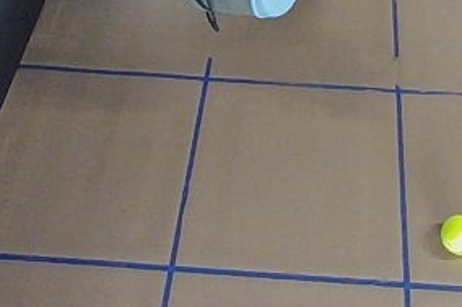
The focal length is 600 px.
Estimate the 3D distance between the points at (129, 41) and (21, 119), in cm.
27.5
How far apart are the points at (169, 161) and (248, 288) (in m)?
0.289
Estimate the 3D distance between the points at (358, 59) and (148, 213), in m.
0.539
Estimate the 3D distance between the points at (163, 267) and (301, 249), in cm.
23.9
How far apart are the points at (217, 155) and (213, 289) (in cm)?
26.0
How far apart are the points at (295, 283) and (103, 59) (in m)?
0.632
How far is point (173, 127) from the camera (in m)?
1.187
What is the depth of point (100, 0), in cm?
138.5
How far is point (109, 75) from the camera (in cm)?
126.2
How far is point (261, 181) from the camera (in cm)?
111.9
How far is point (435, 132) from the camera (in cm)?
118.3
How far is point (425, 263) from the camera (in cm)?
103.0
